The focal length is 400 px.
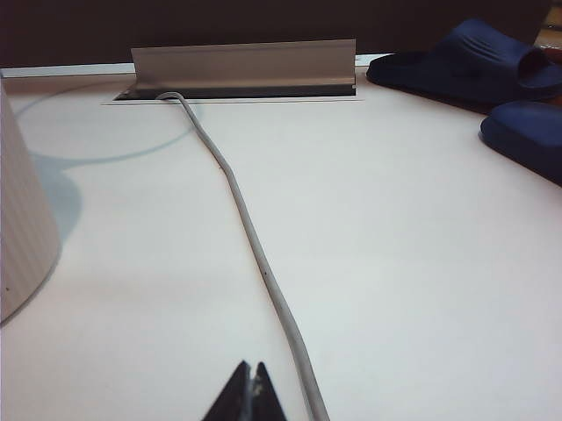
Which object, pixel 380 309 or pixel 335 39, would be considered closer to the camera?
pixel 380 309

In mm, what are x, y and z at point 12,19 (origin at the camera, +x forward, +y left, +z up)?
(696, 479, 333)

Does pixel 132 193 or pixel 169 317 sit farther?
pixel 132 193

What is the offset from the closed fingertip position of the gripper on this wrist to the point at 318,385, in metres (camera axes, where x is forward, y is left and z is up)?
(0.125, -0.027, -0.060)

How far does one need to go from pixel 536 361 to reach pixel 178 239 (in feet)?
0.86

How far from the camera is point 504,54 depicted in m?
0.47

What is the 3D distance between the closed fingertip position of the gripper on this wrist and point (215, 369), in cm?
15.1

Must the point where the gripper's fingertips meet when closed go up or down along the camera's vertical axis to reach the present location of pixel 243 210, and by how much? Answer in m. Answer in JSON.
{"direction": "up", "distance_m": 0.036}

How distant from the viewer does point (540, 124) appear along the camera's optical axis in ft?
1.31

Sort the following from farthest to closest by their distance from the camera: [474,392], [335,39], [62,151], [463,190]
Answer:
[335,39] → [62,151] → [463,190] → [474,392]

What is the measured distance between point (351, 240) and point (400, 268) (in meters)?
0.05

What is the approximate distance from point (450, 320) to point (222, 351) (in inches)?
5.58

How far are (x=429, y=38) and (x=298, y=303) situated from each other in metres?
0.54

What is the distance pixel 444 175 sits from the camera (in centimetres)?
39.0

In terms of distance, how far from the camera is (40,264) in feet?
0.97

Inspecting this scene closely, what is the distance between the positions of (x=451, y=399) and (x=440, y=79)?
1.424 feet

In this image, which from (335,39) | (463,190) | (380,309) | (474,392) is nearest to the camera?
(474,392)

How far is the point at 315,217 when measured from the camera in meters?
0.35

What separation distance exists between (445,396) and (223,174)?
290mm

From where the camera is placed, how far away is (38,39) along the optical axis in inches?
28.09

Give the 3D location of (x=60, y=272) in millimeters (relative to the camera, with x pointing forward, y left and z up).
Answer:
(309, 174, -49)

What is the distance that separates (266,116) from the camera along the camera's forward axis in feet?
1.77

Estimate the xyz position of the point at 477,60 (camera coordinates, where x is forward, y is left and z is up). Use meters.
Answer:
(0.478, -0.227, 0.178)

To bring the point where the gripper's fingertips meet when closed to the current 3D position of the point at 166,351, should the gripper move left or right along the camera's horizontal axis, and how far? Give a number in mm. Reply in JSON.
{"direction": "left", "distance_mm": 64}

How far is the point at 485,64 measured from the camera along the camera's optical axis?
47.3 cm

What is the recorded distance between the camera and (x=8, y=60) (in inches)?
29.33
